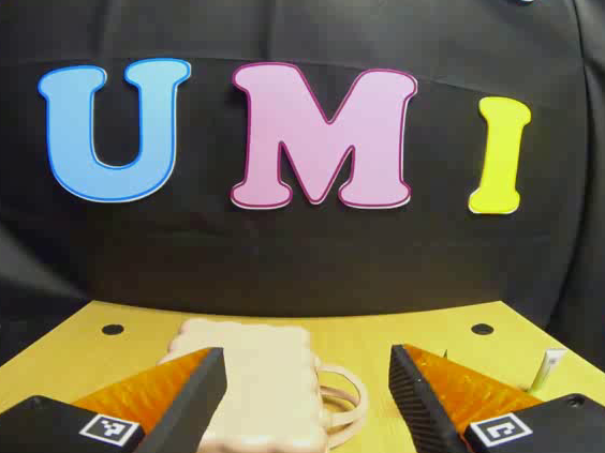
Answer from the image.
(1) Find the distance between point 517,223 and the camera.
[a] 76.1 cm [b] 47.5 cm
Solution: a
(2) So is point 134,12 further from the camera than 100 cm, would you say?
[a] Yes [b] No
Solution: b
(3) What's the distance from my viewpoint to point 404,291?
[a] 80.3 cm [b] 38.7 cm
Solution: a
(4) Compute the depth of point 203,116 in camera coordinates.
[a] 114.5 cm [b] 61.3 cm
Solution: b
